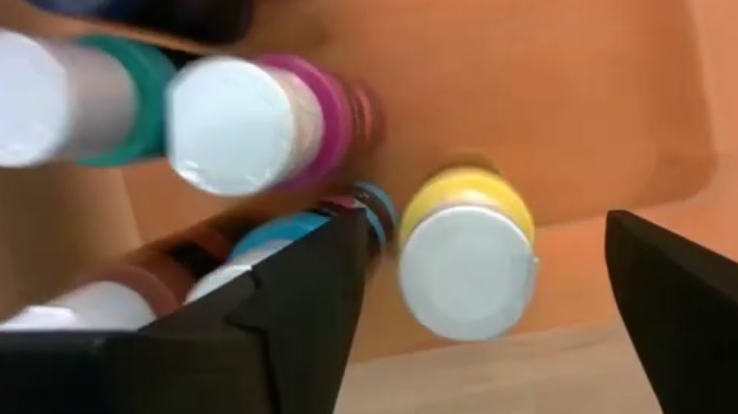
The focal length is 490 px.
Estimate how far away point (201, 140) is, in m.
0.093
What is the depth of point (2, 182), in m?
0.201
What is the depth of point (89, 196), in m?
0.199
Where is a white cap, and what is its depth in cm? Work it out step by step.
Location: (44, 91)
Edges: (46, 41), (46, 160)
Size in the image = 160 - 41 = 119 px
Physical size ≈ 2.4 cm
Depth = focal length * physical size / size in the image = 490 * 2.4 / 119 = 9.9 cm
